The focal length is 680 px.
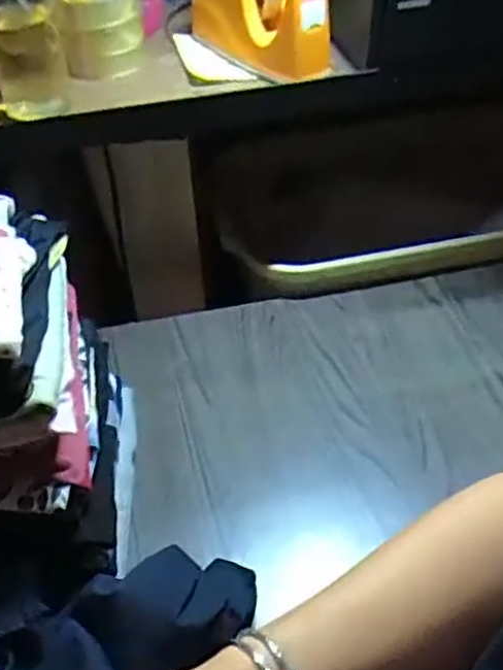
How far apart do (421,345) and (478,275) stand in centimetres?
17.1

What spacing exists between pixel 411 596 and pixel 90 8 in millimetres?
699

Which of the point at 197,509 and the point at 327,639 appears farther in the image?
the point at 197,509

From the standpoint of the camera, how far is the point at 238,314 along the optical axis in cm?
90.7

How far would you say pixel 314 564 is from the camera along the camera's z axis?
2.156 ft

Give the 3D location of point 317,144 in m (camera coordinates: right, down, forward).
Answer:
(0.101, -0.293, 1.095)

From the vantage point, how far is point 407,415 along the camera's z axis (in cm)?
77.9

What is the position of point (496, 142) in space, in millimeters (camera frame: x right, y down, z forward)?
(378, -295, 1112)

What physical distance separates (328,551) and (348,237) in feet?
2.62

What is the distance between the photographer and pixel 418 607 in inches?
11.76

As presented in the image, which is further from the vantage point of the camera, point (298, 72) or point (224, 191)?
point (224, 191)

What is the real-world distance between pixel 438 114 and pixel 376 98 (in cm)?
28.2

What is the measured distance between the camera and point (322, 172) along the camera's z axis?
1173mm

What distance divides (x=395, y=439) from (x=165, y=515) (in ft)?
0.89

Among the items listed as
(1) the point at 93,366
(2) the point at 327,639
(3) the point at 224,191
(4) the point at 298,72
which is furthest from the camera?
(3) the point at 224,191

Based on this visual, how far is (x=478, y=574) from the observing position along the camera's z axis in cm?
31.1

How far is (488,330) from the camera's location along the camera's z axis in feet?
2.83

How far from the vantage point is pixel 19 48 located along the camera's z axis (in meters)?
0.72

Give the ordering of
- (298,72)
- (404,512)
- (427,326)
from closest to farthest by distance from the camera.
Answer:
(404,512)
(298,72)
(427,326)

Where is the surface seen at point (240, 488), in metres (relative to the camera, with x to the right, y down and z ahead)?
(-0.011, 0.155, 0.674)

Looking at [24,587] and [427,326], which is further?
[427,326]

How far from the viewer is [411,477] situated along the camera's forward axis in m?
0.72
